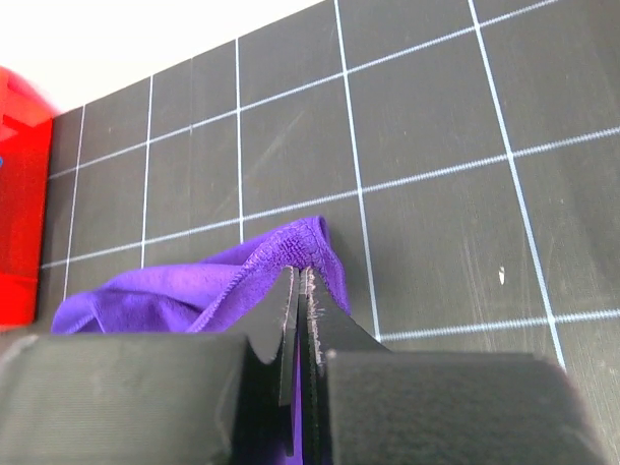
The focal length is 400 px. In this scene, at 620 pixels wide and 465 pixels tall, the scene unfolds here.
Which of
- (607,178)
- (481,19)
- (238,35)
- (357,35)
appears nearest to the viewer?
(607,178)

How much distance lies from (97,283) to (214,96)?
0.712 ft

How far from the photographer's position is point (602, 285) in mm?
228

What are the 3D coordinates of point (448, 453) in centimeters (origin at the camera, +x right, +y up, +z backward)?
(1.0, -1.6, -2.9)

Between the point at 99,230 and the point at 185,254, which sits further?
the point at 99,230

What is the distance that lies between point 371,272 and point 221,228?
13.9cm

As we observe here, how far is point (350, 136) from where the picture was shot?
1.040 feet

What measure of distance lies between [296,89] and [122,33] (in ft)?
0.651

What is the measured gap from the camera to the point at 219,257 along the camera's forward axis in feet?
1.069

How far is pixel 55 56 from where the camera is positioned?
0.418 meters

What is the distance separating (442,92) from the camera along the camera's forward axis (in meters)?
0.296

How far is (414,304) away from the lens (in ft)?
0.874

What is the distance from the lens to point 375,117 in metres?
0.313

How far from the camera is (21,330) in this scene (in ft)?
1.357

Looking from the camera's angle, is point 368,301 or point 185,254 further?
point 185,254

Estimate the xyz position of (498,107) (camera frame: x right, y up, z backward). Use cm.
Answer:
(13.1, 8.7, -27.6)

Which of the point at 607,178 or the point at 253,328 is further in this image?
the point at 607,178

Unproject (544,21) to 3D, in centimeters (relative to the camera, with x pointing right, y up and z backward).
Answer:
(16.4, 14.8, -27.8)

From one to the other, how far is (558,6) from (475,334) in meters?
0.234

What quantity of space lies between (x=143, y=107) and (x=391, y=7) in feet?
0.886

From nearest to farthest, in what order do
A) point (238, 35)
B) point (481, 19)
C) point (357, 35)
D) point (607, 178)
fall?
point (607, 178), point (481, 19), point (357, 35), point (238, 35)

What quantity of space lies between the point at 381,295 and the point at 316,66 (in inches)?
8.12

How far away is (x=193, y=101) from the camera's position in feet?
1.305
